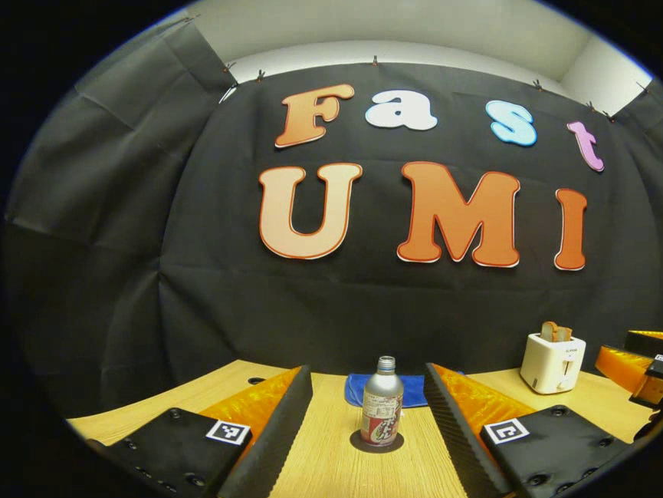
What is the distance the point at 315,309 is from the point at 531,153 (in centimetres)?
90.2

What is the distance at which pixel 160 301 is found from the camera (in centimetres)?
66.5

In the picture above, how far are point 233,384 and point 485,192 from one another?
871 mm

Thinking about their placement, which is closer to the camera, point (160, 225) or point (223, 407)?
point (223, 407)

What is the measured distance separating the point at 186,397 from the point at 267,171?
688 millimetres

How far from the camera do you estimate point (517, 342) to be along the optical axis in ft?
1.683

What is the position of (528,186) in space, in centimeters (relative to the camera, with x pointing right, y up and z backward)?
(60.1, 23.9, -56.0)

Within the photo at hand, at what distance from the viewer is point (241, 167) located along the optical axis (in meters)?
0.707

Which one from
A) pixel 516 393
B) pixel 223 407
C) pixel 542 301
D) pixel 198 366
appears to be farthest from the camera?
pixel 198 366

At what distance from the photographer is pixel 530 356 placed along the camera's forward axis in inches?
17.14

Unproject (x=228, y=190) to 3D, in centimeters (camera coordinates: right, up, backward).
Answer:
(-32.2, 20.5, -69.7)

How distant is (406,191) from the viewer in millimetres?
599

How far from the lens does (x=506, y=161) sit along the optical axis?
0.573 m

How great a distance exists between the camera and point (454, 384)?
102 mm

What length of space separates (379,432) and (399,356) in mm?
337

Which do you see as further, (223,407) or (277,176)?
(277,176)

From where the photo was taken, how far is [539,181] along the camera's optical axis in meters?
0.548

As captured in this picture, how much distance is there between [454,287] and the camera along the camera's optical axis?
56.7 centimetres

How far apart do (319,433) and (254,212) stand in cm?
63.1

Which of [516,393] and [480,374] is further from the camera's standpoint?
[480,374]

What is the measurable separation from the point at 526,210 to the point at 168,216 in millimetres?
1160

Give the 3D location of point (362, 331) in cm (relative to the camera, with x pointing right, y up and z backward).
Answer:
(7.6, -23.7, -58.9)

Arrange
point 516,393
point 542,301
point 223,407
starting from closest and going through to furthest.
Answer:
point 223,407, point 516,393, point 542,301
